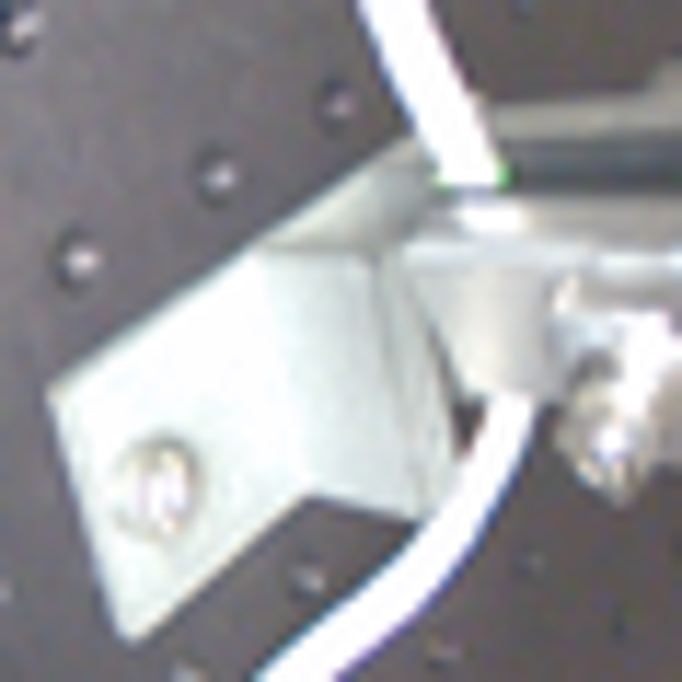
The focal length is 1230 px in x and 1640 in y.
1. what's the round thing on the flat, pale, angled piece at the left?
looks like a screw or bolt head
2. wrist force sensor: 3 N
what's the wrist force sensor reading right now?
the wrist force sensor reads 3 N.
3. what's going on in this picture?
it's a blurry close-up of a pale metal piece fixed in front of a dark surface dotted with small bumps or holes, with a white cable-like strand running past it.
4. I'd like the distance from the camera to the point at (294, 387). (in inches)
7.0 inches.
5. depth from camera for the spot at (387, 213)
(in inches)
7.5 inches.
